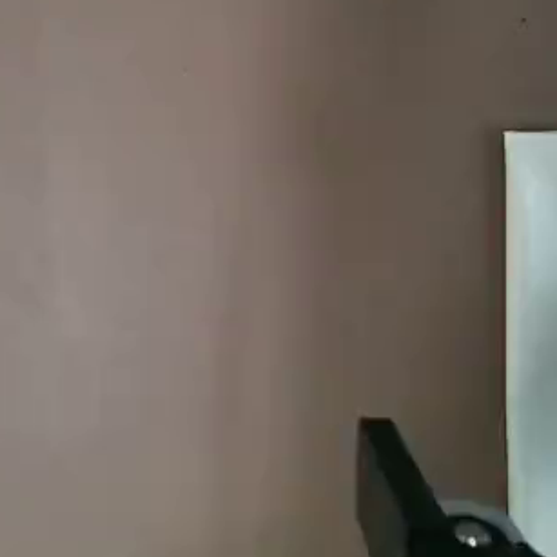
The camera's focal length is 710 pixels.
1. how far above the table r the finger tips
Approx. 479 mm.
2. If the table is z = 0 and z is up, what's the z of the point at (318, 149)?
Approx. 0 mm.
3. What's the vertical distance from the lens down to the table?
Approx. 628 mm.
